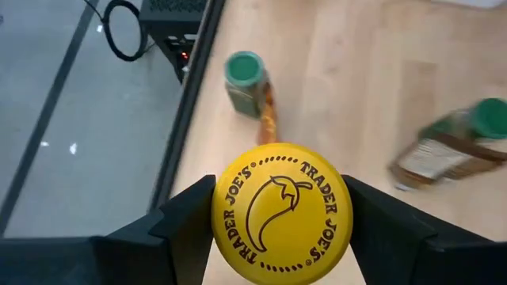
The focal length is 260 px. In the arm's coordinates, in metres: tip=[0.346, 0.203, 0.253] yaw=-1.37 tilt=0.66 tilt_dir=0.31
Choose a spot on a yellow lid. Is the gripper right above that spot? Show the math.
Yellow lid: at (282, 206)
Where the gripper would land: (279, 190)
Offset right in the image ≈ 0.001 m
Offset up in the image ≈ -0.009 m
Image right, in the arm's axes = (cos(yaw), sin(yaw)) = (cos(-1.37), sin(-1.37)) = (0.199, -0.980)
Image up, in the arm's axes = (-sin(yaw), cos(yaw)) = (0.980, 0.199)
Move = offset right × image right + offset up × image up = 0.001 × (0.199, -0.980) + (-0.009) × (0.980, 0.199) = (-0.009, -0.003) m
Target = tip + move = (0.346, 0.203) + (-0.009, -0.003) = (0.337, 0.200) m
Distance to move = √((-0.009)² + (-0.003)²) = 0.009 m
Lined up (within 0.02 m)? 0.009 < 0.02, so yes
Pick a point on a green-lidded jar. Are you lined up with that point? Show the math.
Green-lidded jar: at (247, 80)
Where the gripper would land: (279, 190)
Offset right in the image ≈ -0.032 m
Offset up in the image ≈ 0.142 m
Image right, in the arm's axes = (cos(yaw), sin(yaw)) = (cos(-1.37), sin(-1.37)) = (0.199, -0.980)
Image up, in the arm's axes = (-sin(yaw), cos(yaw)) = (0.980, 0.199)
Move = offset right × image right + offset up × image up = -0.032 × (0.199, -0.980) + 0.142 × (0.980, 0.199) = (0.133, 0.060) m
Target = tip + move = (0.346, 0.203) + (0.133, 0.060) = (0.479, 0.263) m
Distance to move = √(0.133² + 0.060²) = 0.146 m
Lined up (within 0.02 m)? 0.146 ≥ 0.02, so no
